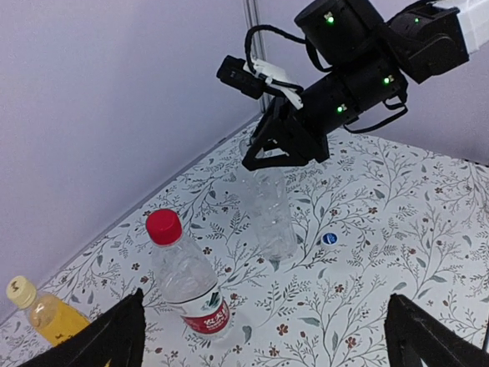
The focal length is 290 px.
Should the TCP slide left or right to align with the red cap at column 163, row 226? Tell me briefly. That's left.
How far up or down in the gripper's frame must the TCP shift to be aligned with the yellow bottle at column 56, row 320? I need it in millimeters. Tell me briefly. Shift 145 millimeters down.
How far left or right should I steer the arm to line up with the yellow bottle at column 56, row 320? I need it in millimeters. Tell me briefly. 216 millimeters to the left, roughly.
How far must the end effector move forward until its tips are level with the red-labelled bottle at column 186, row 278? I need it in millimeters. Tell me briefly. 129 millimeters more.
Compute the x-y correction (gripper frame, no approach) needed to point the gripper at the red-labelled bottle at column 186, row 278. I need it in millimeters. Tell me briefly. It's 78 millimeters to the left and 123 millimeters down.
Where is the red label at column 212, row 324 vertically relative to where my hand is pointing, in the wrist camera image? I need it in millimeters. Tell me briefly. Shift 217 millimeters down to line up.
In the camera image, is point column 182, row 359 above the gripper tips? No.
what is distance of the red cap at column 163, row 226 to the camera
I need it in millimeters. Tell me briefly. Close to 234 millimeters.
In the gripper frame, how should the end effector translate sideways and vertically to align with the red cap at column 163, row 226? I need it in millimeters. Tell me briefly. Go 88 millimeters to the left and 57 millimeters down.
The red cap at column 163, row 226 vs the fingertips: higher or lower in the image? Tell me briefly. The red cap at column 163, row 226 is higher in the image.
